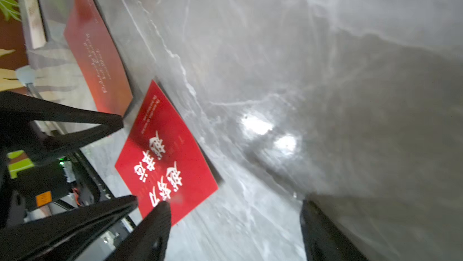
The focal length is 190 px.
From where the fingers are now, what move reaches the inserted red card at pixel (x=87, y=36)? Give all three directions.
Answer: 16.7 cm left; 5.7 cm up; 15.6 cm forward
